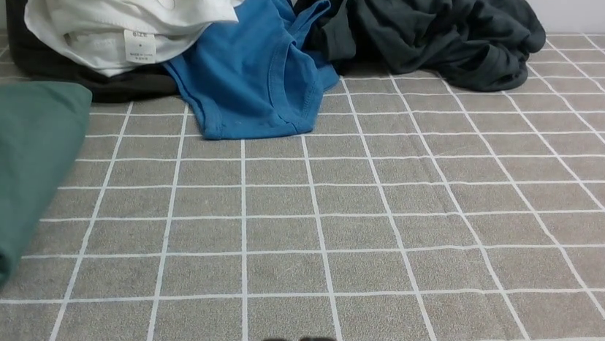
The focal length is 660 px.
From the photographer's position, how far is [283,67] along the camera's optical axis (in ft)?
1.915

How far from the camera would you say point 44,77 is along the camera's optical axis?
58.8cm

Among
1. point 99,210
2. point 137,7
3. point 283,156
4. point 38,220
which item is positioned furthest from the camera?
point 137,7

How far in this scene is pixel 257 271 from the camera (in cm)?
38.1

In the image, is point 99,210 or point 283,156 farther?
point 283,156

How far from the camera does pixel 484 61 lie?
61.7 centimetres

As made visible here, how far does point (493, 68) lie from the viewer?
0.617m

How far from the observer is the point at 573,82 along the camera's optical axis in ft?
2.149

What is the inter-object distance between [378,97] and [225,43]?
145 mm

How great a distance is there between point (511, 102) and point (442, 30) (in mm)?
102

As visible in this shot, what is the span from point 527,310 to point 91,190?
11.32 inches

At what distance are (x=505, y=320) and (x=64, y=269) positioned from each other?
0.246 metres

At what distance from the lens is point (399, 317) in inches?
13.79

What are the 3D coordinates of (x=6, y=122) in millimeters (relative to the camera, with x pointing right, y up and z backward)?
(-193, 31, -430)

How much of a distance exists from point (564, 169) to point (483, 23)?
209 mm

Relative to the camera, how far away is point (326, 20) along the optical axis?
2.035ft

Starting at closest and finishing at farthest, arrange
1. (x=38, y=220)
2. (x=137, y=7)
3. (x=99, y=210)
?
1. (x=38, y=220)
2. (x=99, y=210)
3. (x=137, y=7)

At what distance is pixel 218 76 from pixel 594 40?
1.462 ft

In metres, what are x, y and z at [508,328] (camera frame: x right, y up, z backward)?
(0.108, -0.083, -0.347)

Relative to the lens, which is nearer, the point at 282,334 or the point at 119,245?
the point at 282,334

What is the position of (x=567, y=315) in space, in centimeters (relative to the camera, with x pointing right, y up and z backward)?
(14.2, -7.8, -35.8)

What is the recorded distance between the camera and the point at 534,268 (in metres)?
0.394

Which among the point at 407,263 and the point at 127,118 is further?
the point at 127,118
